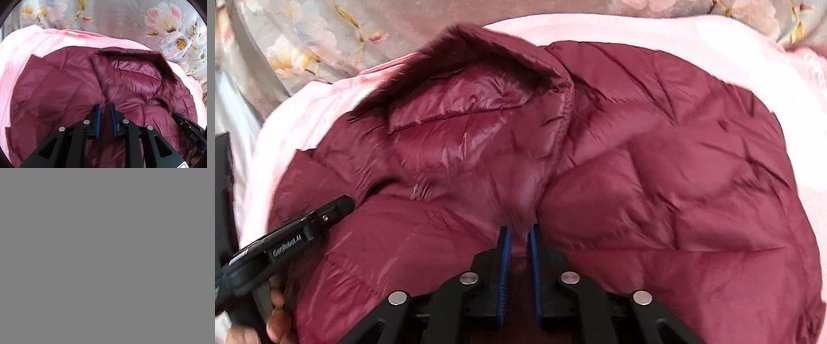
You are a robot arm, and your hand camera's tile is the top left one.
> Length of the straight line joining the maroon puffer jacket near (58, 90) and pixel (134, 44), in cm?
~30.5 centimetres
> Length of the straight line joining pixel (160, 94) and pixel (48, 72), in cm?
~24.8 centimetres
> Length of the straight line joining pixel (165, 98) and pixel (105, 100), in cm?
~14.4 centimetres
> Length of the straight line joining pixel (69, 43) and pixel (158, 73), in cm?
~29.3 centimetres
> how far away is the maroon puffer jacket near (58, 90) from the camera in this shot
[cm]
Looks like 11.2 centimetres.
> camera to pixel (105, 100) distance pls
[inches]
Depth: 5.0 inches.
